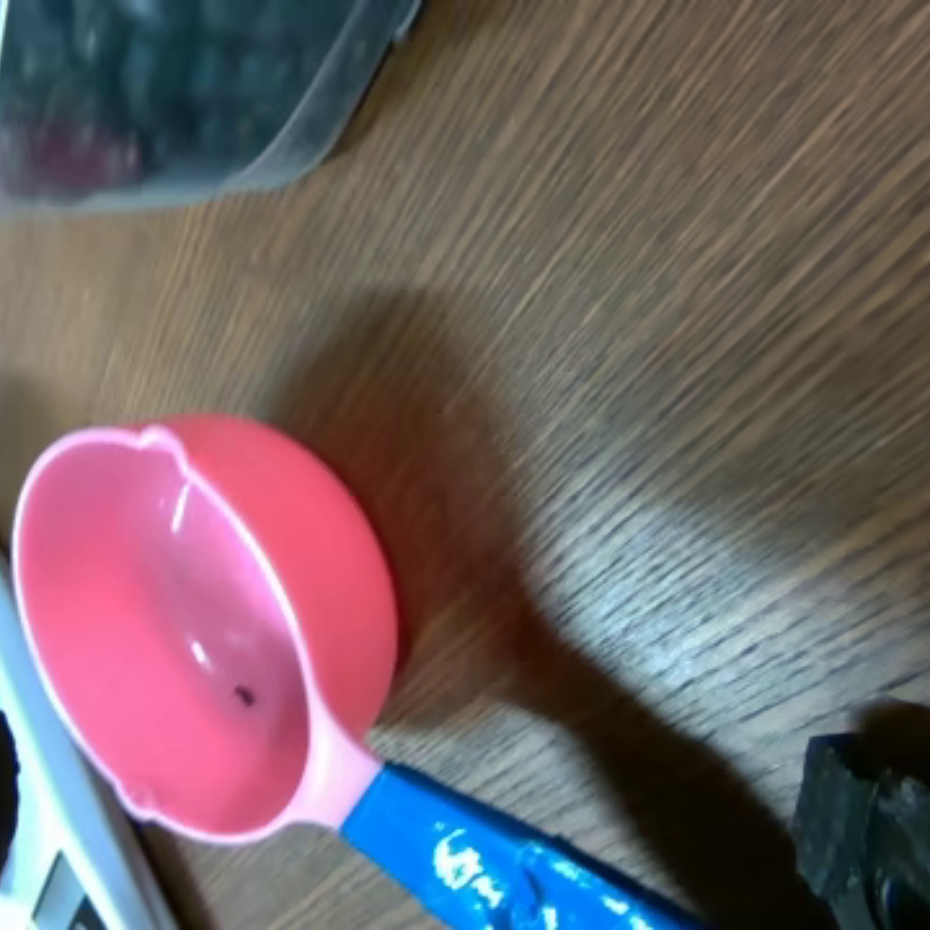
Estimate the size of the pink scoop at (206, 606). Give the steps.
Real span ≈ 7.1 cm
Opposite edges: (183, 420), (236, 841)
Apparent span = √((236 - 183)² + (841 - 420)²) = 424 px
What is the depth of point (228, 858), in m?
0.216
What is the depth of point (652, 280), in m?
0.104
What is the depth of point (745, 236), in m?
0.095
